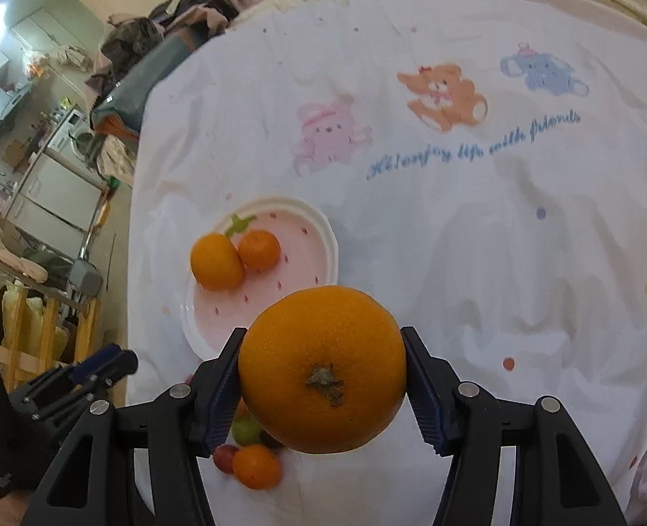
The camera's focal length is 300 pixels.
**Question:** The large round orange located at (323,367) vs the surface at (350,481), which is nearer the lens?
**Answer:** large round orange located at (323,367)

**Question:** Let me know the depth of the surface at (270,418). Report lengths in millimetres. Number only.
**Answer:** 82

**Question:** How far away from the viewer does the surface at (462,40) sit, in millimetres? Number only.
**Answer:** 326

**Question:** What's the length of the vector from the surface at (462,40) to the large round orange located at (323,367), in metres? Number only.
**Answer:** 0.501

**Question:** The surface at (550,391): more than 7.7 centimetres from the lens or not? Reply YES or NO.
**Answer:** YES

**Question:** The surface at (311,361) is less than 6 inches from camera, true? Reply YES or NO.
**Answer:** YES

